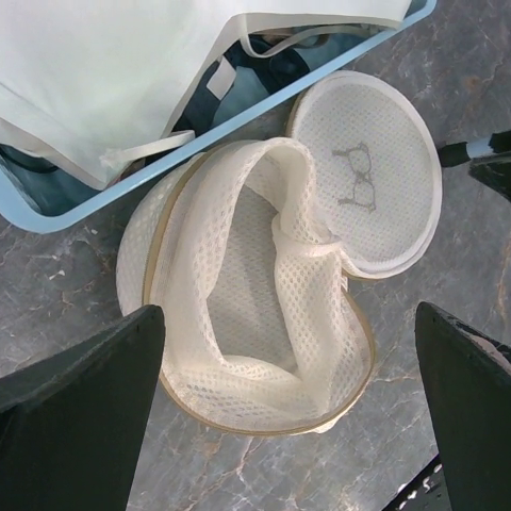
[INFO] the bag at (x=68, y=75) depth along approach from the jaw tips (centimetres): 12.6
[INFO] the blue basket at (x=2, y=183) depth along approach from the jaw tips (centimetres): 7.0
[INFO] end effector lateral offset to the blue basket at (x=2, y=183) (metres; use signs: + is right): -0.123
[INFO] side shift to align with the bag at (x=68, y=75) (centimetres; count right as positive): -10.5
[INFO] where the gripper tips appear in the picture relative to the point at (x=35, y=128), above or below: below
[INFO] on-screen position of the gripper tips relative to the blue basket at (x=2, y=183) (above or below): below
